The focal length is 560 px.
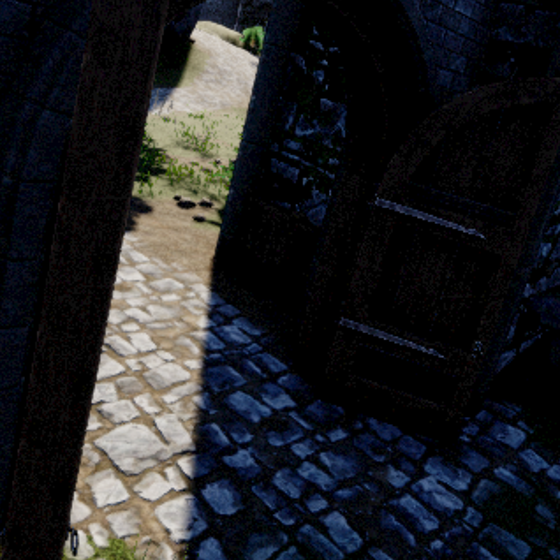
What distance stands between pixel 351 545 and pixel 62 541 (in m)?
2.34

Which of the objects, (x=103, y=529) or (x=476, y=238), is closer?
(x=103, y=529)

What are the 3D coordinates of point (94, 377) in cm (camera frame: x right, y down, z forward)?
(-64, 33, 222)

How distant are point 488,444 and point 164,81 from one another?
910 inches

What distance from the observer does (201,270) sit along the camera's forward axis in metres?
7.98

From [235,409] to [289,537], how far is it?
1.40 meters

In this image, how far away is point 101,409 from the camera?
5030 mm

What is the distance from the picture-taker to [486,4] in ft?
16.2

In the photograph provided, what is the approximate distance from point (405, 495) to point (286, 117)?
4839 mm

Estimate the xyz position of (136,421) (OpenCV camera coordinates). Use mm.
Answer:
(-1092, 1090, 4973)

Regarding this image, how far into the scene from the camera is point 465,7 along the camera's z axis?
4.75 metres

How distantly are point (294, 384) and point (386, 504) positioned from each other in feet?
5.27

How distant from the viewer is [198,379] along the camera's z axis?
18.6ft

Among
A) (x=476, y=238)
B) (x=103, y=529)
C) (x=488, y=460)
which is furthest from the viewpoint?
(x=488, y=460)

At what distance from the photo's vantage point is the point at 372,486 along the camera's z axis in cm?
478

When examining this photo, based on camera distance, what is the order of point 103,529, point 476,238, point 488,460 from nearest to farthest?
point 103,529 → point 476,238 → point 488,460

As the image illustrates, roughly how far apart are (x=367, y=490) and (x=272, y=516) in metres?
0.85

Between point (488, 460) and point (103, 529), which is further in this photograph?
point (488, 460)

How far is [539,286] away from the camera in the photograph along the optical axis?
6429mm

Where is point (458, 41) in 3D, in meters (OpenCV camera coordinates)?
(1.70, -2.26, 4.90)

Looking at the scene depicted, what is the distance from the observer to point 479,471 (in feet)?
16.8

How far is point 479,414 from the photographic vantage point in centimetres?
589
